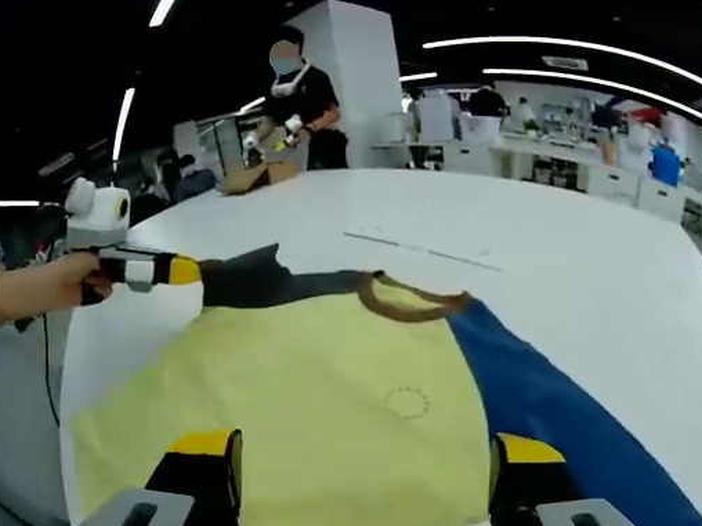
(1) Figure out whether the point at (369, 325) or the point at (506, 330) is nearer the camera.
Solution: the point at (506, 330)
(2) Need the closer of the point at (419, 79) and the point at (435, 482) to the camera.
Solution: the point at (435, 482)
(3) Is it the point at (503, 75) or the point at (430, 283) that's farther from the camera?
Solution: the point at (503, 75)
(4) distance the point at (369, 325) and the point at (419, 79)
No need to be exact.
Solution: 672 centimetres
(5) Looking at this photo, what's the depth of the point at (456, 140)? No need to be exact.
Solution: 216 centimetres
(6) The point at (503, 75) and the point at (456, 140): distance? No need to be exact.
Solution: 484 centimetres
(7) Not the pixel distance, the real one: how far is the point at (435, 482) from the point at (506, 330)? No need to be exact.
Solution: 16 centimetres
